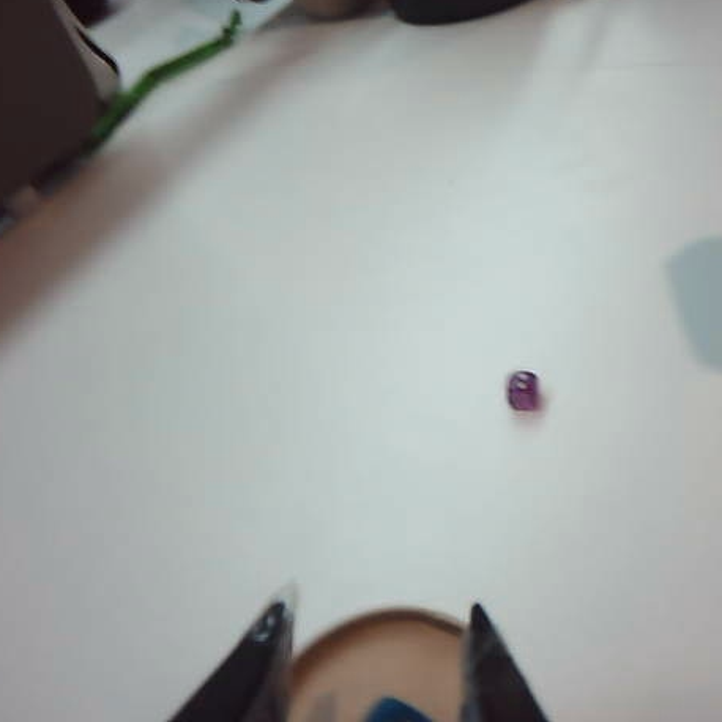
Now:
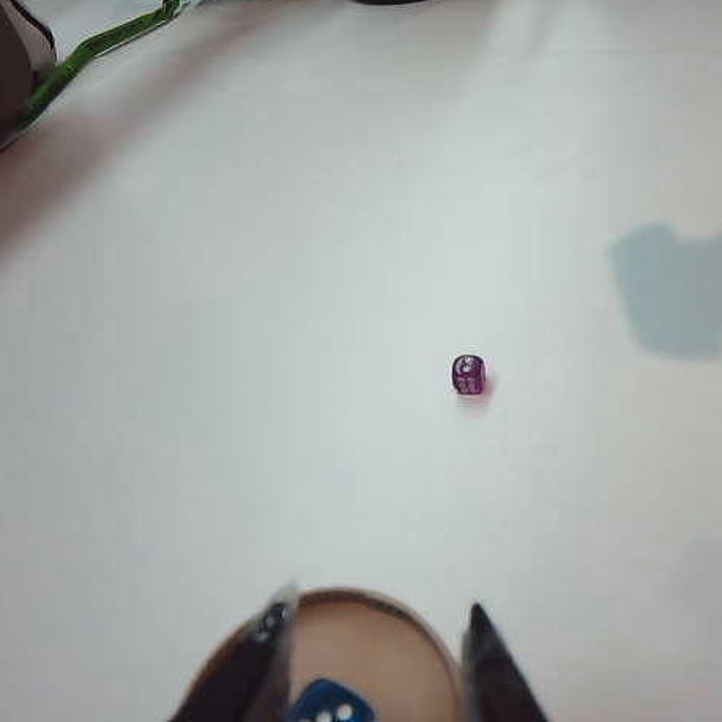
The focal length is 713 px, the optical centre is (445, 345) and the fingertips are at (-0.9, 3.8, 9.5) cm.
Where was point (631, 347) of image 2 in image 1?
[689, 363]
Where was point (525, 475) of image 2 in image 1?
[581, 491]
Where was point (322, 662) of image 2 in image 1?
[384, 680]
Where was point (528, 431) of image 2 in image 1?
[583, 446]
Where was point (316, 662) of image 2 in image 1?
[378, 680]
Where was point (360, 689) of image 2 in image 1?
[431, 713]
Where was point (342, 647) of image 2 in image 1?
[406, 665]
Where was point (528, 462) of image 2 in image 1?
[584, 478]
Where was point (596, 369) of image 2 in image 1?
[652, 384]
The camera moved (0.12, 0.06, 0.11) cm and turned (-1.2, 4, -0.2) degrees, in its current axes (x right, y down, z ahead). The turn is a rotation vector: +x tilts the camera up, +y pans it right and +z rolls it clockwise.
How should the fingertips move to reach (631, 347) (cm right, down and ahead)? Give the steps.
Match in image 1: (689, 363)
Lens distortion: small
Corrected for the turn = (689, 363) rotated by (1.2, -4, 0.2) degrees = (634, 349)
Parallax in x = 634 - 631 = 3 px, too small to triangulate
Depth by eye ~ 29.3 cm
Right of the camera = (x - centre x) * depth / focal length = (631 - 445) * 29.3 / 713 = 7.6 cm
Down from the camera = (y - centre y) * depth / focal length = (347 - 345) * 29.3 / 713 = 0.1 cm
From the fingertips = (right, down, depth) - fingertips = (7.6, 0.1, 29.3) - (-0.9, 3.8, 9.5) = (8.5, -3.7, 19.8) cm
Would closing now pinch that exact spot? no
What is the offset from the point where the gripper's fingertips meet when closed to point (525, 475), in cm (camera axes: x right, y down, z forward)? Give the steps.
Match in image 1: (581, 491)
Lens distortion: small
Corrected for the turn = (581, 491) rotated by (1.2, -4, 0.2) degrees = (529, 474)
Parallax in x = 529 - 525 = 4 px, too small to triangulate
Depth by eye ~ 25.9 cm
Right of the camera = (x - centre x) * depth / focal length = (525 - 445) * 25.9 / 713 = 2.9 cm
Down from the camera = (y - centre y) * depth / focal length = (475 - 345) * 25.9 / 713 = 4.7 cm
From the fingertips = (right, down, depth) - fingertips = (2.9, 4.7, 25.9) - (-0.9, 3.8, 9.5) = (3.8, 0.9, 16.4) cm
Would closing now pinch that exact spot? no
